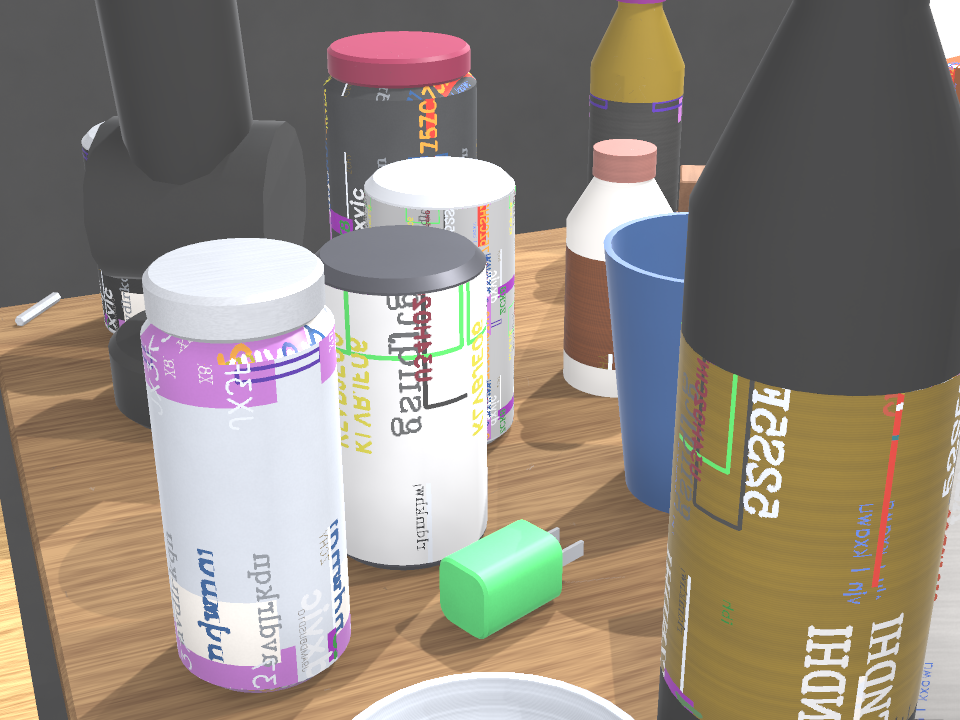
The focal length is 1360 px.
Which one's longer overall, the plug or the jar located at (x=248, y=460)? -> jar
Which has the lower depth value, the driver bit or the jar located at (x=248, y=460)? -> jar
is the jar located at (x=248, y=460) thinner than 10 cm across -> Yes
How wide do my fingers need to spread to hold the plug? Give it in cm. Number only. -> 3.2
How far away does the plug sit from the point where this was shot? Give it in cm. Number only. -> 48.3
